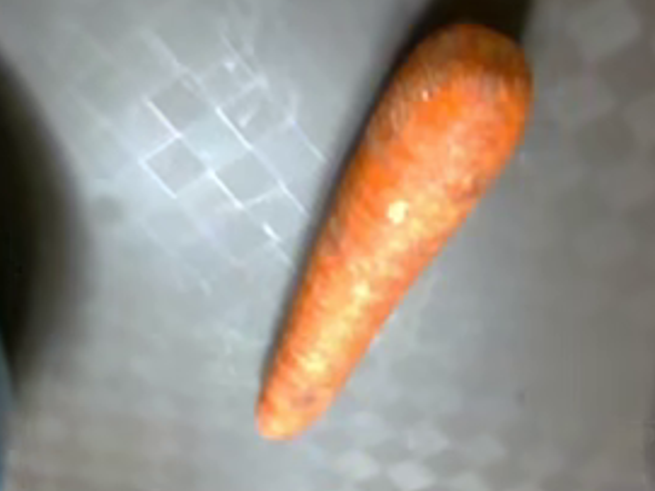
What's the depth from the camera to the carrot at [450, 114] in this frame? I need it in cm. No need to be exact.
15cm

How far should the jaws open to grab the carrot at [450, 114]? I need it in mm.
25mm

